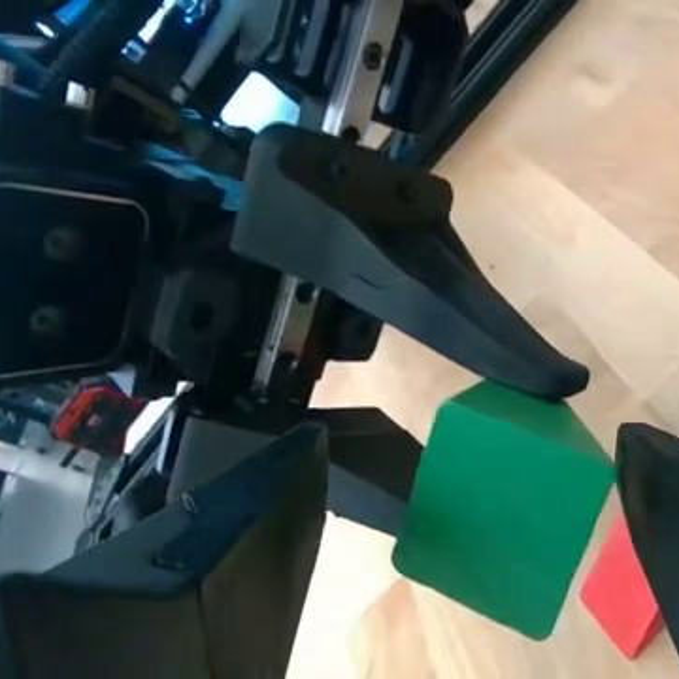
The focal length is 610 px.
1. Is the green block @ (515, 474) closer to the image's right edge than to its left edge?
Yes
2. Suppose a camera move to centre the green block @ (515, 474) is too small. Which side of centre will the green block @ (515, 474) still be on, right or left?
Right
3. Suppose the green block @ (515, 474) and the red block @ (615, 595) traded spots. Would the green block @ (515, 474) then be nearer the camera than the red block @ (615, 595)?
No
